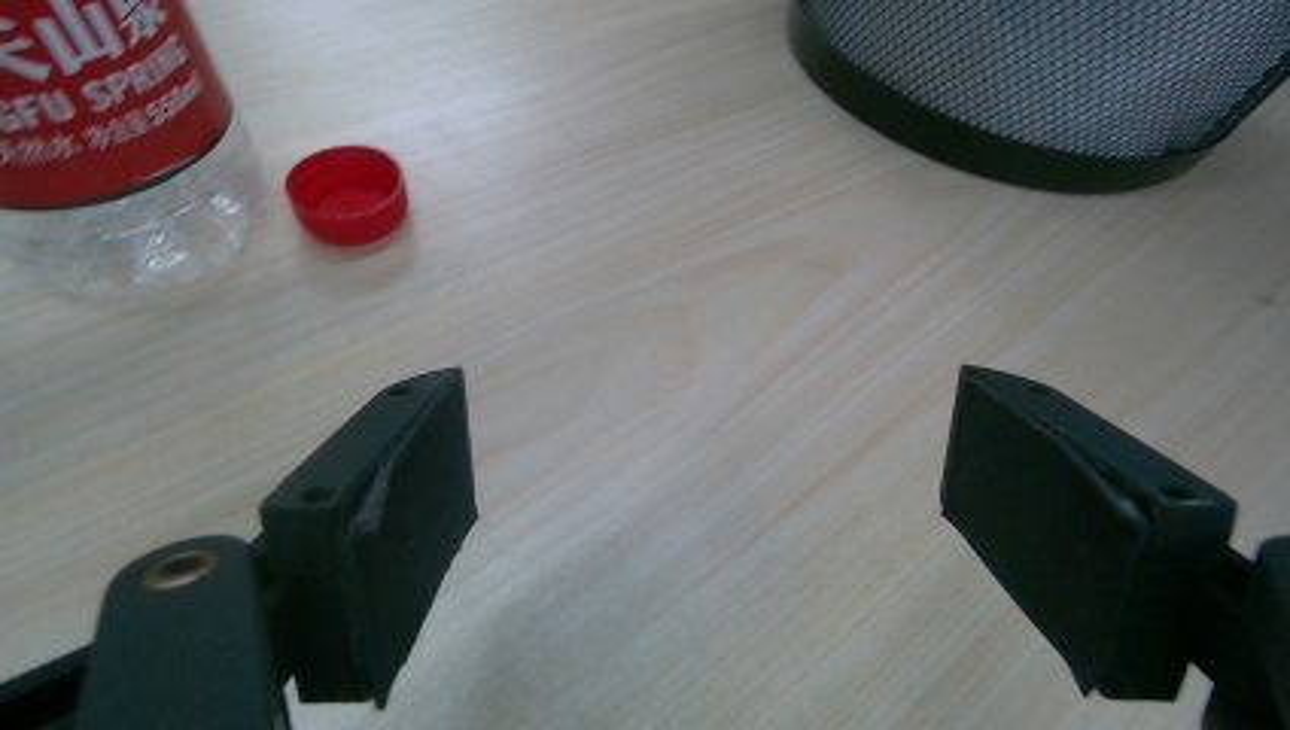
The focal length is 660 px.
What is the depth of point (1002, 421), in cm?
8.4
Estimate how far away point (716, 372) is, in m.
0.176
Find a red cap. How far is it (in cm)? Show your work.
Pixel: (348, 190)
Edges: (290, 196), (406, 196)
Span in pixels = 406 - 290 = 116 px
Actual span ≈ 3.5 cm
Distance = focal length * actual span / span in pixels = 660 * 3.5 / 116 = 19.9 cm
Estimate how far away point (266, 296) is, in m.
0.176
